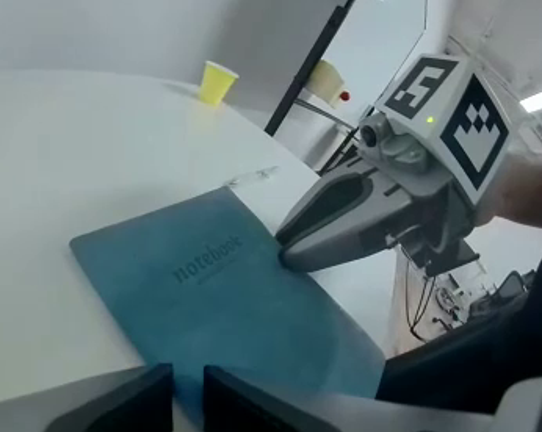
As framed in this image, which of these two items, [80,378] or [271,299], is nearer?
[80,378]

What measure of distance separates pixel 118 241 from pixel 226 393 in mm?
109

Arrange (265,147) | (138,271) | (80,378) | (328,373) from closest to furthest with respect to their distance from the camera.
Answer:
(80,378), (138,271), (328,373), (265,147)

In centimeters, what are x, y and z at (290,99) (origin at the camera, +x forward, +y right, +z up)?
(75.6, 7.5, 36.7)

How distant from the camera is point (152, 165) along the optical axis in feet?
0.698

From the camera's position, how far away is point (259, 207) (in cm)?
26.5

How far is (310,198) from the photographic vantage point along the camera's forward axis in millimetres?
237

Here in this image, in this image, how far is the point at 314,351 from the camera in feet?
0.506

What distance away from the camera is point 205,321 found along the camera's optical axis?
4.90 inches

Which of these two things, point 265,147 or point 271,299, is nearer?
point 271,299

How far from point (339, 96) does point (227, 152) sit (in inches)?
23.29

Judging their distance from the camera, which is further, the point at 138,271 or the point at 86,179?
the point at 86,179

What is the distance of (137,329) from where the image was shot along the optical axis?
101mm

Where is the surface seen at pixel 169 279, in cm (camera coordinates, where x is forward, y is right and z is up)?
(12.6, -5.8, -3.7)

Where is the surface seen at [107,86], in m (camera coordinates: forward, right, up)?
(0.305, -0.244, 0.226)

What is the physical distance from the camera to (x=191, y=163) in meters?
0.255

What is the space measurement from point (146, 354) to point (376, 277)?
0.999 ft

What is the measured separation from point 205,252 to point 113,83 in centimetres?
37.8

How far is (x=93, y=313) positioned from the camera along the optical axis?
91mm

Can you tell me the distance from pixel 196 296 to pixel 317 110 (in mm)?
1013

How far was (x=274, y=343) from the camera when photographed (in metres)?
0.142

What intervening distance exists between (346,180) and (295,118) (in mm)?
1574

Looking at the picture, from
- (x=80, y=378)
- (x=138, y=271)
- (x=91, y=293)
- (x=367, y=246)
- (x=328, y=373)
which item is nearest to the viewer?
(x=80, y=378)
